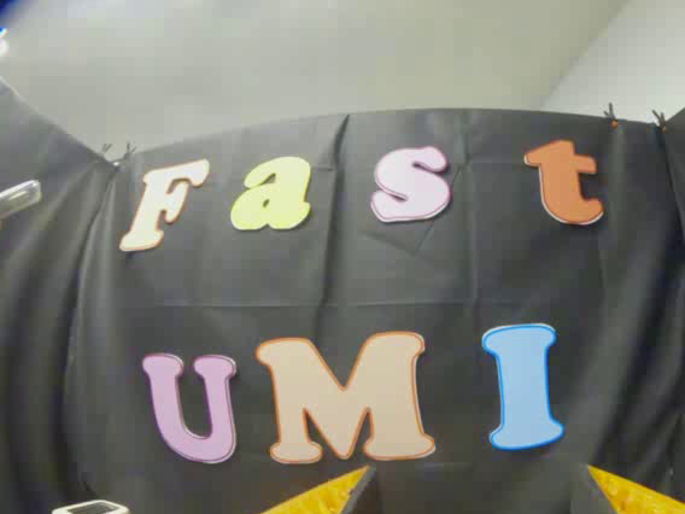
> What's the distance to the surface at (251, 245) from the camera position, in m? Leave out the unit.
1.078
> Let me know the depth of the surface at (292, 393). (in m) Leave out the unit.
0.881
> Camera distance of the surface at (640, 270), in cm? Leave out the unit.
76.2
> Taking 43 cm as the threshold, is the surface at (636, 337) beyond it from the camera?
Yes.
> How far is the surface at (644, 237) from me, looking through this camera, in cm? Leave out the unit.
79.2
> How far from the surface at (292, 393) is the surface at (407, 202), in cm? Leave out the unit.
61.1
